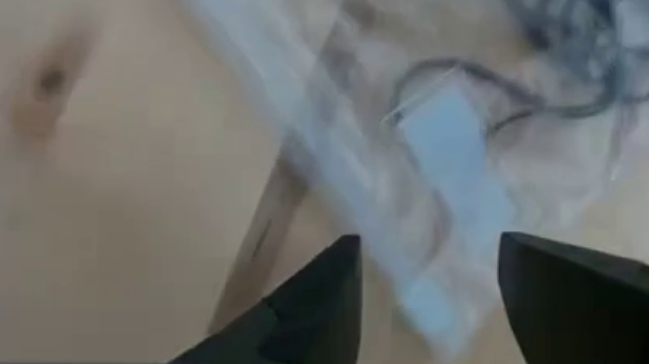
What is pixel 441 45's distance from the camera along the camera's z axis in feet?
0.48

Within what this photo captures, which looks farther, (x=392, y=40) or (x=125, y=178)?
(x=392, y=40)

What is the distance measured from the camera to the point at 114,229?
0.12 meters

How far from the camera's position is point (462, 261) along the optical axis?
0.467 ft

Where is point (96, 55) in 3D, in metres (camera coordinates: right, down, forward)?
(-0.050, -0.028, 0.118)

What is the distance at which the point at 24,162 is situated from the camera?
0.11 m

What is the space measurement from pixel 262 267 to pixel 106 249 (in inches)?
1.33

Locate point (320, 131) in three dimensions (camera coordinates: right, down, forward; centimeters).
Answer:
(-0.1, -1.3, 13.3)

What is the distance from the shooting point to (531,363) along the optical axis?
8.4cm

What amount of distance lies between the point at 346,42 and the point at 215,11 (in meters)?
0.03

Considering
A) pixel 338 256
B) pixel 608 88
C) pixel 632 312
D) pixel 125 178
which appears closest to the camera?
pixel 632 312

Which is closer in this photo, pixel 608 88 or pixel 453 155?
pixel 453 155

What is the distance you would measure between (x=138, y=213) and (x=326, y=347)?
0.199 ft

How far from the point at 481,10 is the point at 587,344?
11.7 cm

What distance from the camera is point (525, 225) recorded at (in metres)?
0.15

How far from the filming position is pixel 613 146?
6.50 inches

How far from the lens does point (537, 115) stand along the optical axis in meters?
0.16

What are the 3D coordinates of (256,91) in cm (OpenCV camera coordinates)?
(-1.6, -2.2, 12.9)

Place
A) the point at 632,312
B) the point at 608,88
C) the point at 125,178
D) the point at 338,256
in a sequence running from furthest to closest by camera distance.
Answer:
the point at 608,88, the point at 125,178, the point at 338,256, the point at 632,312

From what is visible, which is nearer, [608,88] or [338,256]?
[338,256]

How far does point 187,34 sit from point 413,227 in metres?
0.07

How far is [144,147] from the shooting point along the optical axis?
12.0cm
